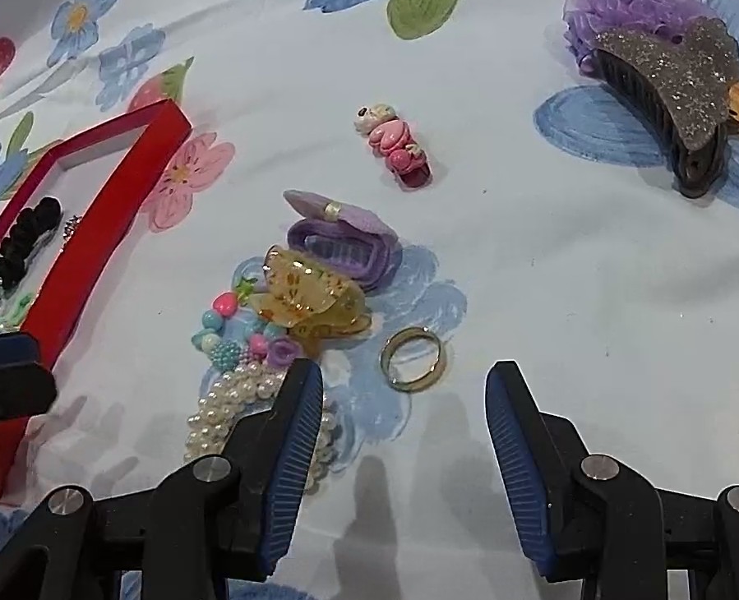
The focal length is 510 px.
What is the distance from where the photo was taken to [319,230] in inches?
7.89

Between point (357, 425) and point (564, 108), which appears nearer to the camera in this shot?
point (357, 425)

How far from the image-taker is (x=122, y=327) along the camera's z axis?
24.4cm

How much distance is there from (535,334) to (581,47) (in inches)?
6.29

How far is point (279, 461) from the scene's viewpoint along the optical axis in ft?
0.290

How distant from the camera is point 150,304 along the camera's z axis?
24.5 centimetres

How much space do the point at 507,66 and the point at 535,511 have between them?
0.229 m

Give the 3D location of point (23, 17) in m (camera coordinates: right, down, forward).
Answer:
(-0.516, -0.387, 0.523)

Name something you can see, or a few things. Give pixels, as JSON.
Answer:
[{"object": "gold ring", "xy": [413, 357]}]

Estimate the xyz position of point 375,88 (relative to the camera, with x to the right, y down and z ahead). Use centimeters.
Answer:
(0.2, -11.6, 26.2)

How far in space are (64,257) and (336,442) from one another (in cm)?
19.5

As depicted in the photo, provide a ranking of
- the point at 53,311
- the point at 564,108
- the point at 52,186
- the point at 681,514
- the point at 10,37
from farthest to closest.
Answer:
the point at 10,37 → the point at 52,186 → the point at 53,311 → the point at 564,108 → the point at 681,514

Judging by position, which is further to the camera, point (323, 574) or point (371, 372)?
point (371, 372)

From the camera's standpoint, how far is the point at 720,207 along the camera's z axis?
15.2 cm

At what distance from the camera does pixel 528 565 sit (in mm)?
122

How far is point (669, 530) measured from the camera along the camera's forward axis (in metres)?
0.068

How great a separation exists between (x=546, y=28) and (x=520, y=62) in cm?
3.7

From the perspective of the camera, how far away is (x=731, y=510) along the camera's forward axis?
2.53 inches
